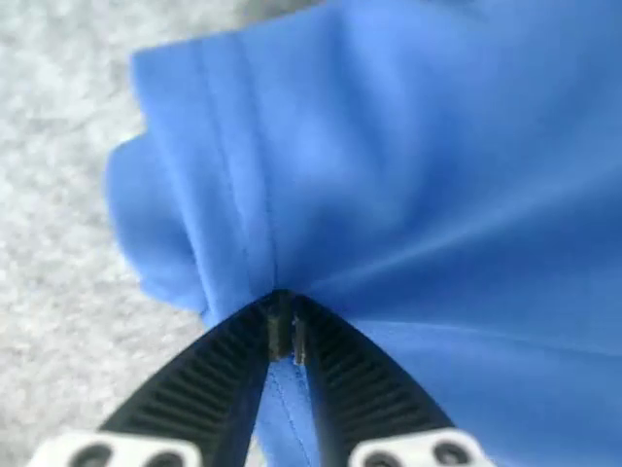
How far does the blue shirt at (408, 175) lie from the point of view of this shot, in millimetres? Just the number. -> 107
Say whether the spot at pixel (503, 327) is located less than 90 mm from the camera that shot this. Return a boolean. -> False
Where along the depth axis is the spot at pixel (518, 384), counting from the camera, in millimetres? Just the number. -> 140
The spot at pixel (521, 244) is how far from the camera, in millimetres? Just the number. -> 117
